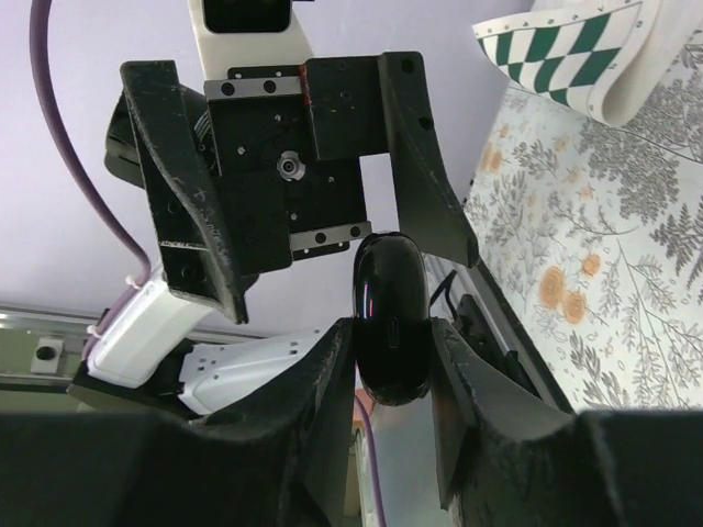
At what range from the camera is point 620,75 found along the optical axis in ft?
1.151

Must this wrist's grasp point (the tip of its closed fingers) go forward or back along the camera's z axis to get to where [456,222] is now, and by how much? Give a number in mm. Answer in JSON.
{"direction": "forward", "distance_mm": 47}

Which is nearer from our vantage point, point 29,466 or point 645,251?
point 29,466

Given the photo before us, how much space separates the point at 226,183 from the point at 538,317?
326mm

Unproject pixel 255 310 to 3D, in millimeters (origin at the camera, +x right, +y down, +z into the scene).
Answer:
(-165, 81, 846)

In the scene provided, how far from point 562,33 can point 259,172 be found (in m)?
0.385

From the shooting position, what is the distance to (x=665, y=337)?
11.43 inches

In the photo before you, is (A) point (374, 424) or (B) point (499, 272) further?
(A) point (374, 424)

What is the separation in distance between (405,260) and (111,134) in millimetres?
233

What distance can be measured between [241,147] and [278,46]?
55 mm

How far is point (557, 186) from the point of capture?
44.2cm

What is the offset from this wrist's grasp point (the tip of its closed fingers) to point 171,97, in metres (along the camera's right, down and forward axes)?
(-0.088, -0.090, 0.059)

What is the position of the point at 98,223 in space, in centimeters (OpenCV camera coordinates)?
(-37.6, -6.0, 74.5)

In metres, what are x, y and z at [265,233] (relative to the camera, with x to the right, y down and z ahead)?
(-0.042, -0.015, 0.242)

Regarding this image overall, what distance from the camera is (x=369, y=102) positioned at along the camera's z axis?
24.8 centimetres

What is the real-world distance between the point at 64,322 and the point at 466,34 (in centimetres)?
77.0

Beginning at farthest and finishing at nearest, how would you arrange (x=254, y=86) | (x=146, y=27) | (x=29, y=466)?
(x=146, y=27)
(x=254, y=86)
(x=29, y=466)

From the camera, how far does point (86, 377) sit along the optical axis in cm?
47.2

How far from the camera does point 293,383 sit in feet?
0.304

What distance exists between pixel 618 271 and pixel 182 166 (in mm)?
310

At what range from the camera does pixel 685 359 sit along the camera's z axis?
27.3 cm

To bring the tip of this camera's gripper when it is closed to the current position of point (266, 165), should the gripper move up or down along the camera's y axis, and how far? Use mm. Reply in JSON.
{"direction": "up", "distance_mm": 70}

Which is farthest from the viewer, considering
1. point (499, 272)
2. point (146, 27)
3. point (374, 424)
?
point (374, 424)

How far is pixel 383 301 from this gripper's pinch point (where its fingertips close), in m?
0.021

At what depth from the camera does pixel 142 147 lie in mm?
214

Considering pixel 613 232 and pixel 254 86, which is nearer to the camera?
pixel 254 86

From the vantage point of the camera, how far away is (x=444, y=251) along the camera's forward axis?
0.689 ft
